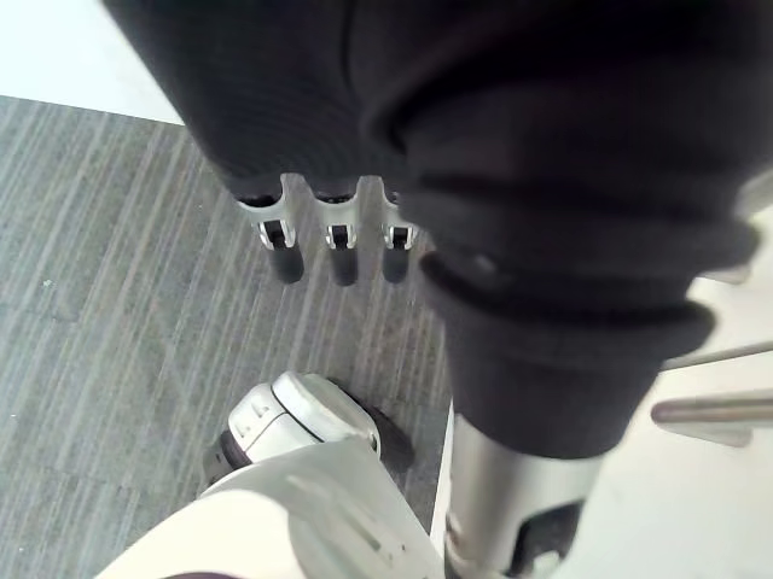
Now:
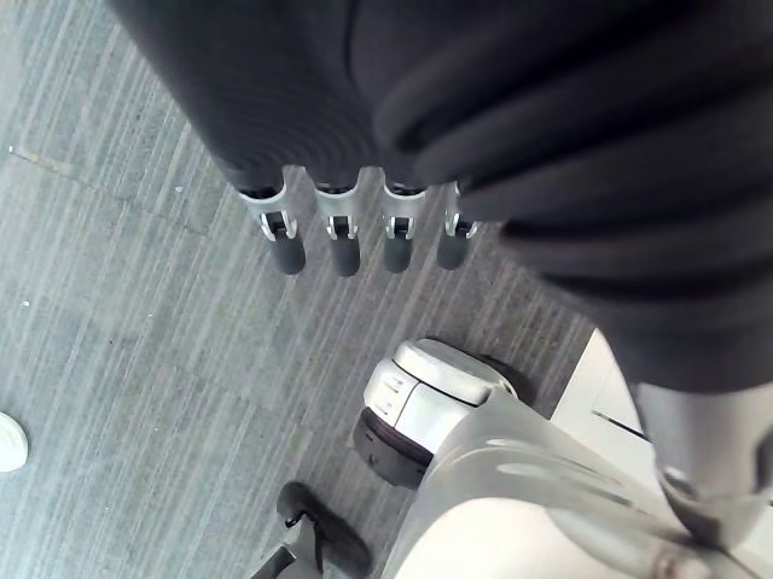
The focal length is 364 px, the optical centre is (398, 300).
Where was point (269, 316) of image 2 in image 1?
[149, 389]
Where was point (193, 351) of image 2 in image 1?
[64, 446]
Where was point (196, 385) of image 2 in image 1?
[67, 484]
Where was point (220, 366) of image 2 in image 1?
[95, 456]
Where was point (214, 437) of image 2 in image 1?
[92, 544]
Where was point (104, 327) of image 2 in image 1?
out of view
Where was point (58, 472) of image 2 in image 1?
out of view
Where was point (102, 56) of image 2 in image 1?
out of view
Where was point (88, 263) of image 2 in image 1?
out of view
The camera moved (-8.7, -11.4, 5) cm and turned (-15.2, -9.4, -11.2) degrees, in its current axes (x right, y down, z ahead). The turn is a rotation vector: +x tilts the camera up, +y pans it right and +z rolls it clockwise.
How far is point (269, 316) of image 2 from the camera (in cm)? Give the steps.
In image 1: (149, 389)
Lens distortion: small
Without the rotation = (149, 389) rotated by (15.2, 9.4, 11.2) degrees = (229, 248)
Parallax in y = 248 - 316 = -68 px
Pixels from centre = 248 - 300 = -52 px
Depth = (focal length · move down - pixels from centre · move ahead) / parallax = (364 · (-11.4) - (-52) · 5) / (-68) = (-4149.6 - (-260)) / (-68) = -3889.6 / (-68) = 57.2 cm
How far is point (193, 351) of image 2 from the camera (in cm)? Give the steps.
In image 1: (64, 446)
Lens distortion: small
Without the rotation = (64, 446) rotated by (15.2, 9.4, 11.2) degrees = (162, 282)
Parallax in y = 282 - 351 = -69 px
Pixels from centre = 282 - 300 = -18 px
Depth = (focal length · move down - pixels from centre · move ahead) / parallax = (364 · (-11.4) - (-18) · 5) / (-69) = (-4149.6 - (-90)) / (-69) = -4059.6 / (-69) = 58.8 cm
